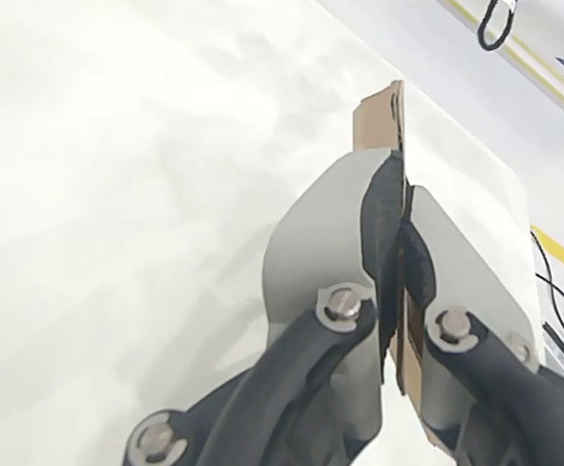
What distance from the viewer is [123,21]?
0.435m

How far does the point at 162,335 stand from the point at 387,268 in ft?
0.761

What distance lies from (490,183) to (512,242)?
0.096 meters

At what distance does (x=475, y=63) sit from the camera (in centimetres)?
248.5

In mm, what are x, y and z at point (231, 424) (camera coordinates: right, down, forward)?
(-7, 26, 74)

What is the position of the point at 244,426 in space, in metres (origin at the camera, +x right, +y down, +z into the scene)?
(-0.005, 0.026, 0.073)

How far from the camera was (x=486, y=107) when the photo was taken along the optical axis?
7.431 ft

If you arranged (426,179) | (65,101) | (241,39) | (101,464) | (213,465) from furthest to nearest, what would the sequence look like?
(426,179), (241,39), (65,101), (101,464), (213,465)

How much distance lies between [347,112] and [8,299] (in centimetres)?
36.2

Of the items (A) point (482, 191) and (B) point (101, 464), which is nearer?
(B) point (101, 464)

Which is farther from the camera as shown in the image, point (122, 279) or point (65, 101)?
point (65, 101)

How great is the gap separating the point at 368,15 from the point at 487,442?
91.39 inches

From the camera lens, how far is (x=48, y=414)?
0.895 feet

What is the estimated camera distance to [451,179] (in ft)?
1.959

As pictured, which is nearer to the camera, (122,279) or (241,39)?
(122,279)

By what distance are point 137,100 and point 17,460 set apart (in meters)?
0.250

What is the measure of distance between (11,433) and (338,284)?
8.79 inches

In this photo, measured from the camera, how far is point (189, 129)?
16.32 inches

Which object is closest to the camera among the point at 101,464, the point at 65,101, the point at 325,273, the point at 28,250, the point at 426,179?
the point at 325,273

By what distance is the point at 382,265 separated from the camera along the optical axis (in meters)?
0.115

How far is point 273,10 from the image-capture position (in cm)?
56.4

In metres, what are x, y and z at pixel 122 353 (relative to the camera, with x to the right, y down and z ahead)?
(-0.086, 0.066, 0.305)

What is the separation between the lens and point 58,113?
0.361 meters
